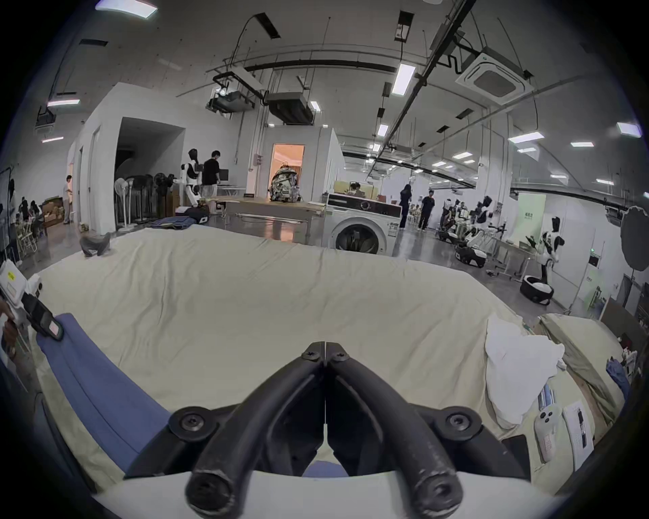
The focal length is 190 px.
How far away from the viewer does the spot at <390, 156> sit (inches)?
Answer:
267.9
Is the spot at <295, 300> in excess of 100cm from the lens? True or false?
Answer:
False.
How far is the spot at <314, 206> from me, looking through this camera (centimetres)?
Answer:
141.0
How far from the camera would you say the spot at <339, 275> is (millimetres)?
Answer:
689
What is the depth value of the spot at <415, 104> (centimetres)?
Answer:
513.0
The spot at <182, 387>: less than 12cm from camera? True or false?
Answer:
False.
